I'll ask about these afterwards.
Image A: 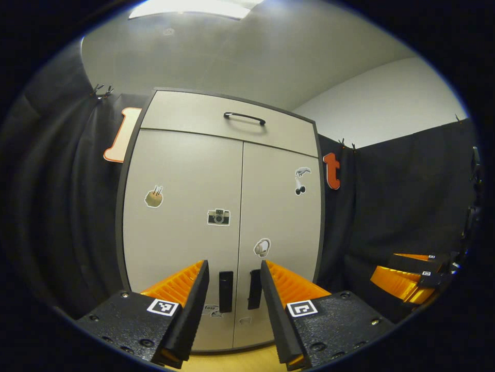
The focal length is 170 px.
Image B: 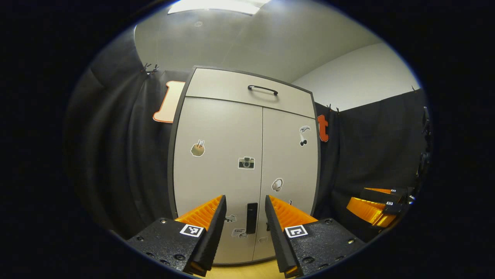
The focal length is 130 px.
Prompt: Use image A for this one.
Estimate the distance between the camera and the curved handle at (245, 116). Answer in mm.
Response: 407 mm

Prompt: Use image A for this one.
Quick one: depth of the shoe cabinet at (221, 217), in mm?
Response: 338 mm

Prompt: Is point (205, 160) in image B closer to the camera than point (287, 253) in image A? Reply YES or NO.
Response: YES

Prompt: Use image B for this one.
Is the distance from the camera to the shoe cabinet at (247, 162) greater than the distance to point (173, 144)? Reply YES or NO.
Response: YES

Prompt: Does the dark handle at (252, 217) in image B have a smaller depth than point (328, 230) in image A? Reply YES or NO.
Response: YES

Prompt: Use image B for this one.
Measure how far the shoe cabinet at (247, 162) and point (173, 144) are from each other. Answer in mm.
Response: 214 mm

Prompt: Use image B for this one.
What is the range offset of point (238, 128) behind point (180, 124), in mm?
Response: 55 mm

